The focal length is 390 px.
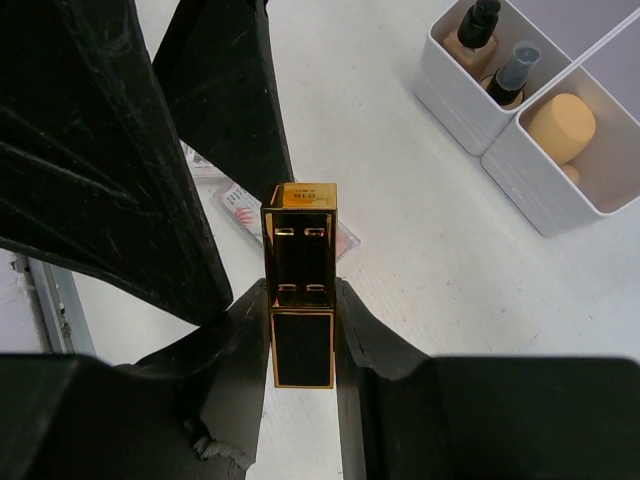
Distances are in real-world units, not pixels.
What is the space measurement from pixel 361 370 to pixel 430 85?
12.57 inches

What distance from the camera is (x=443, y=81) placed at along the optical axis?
0.31m

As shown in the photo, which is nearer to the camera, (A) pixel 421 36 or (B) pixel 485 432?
(B) pixel 485 432

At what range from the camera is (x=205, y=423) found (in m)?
0.06

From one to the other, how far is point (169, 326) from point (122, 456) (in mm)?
293

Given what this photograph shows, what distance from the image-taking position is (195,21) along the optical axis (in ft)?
0.46

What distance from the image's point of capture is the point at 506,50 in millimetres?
295

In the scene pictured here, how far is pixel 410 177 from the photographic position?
1.126ft

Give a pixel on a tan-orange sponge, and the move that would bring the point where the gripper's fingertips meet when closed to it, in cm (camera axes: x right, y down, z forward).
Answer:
[562,120], offset (17.0, -10.2, 11.3)

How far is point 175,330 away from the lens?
0.32 metres

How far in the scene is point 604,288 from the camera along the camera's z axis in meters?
0.32

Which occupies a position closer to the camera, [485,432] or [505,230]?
[485,432]

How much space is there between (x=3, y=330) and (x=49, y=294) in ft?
0.14

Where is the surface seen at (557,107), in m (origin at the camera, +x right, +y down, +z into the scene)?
(0.162, -0.095, 0.265)

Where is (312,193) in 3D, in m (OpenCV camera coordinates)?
(-0.003, -0.017, 0.130)

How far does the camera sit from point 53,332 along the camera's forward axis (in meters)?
0.32

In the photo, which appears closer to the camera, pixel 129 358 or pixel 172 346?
pixel 172 346

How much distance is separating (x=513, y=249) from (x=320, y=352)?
0.818 feet
